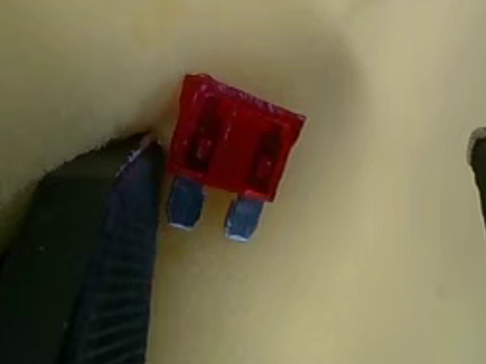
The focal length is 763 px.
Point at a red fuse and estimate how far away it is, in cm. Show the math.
Position in the image: (231, 143)
Opposite edges: (194, 226), (247, 94)
Span in pixels = √((247 - 194)² + (226 - 94)²) = 142 px
Actual span ≈ 1.8 cm
Distance = focal length · actual span / span in pixels = 763 · 1.8 / 142 = 9.7 cm
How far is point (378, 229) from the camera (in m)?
0.13
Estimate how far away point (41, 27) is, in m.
0.08
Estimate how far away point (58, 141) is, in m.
0.08
